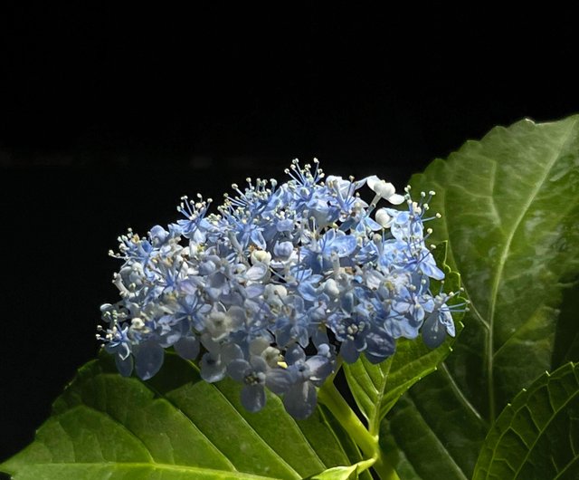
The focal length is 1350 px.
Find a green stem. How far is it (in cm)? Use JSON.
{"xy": [355, 429], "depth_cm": 31.2}
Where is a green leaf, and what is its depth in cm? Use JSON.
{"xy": [402, 363], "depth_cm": 33.2}
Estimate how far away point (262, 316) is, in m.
0.282
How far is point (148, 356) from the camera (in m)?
0.293
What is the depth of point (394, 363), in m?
0.333
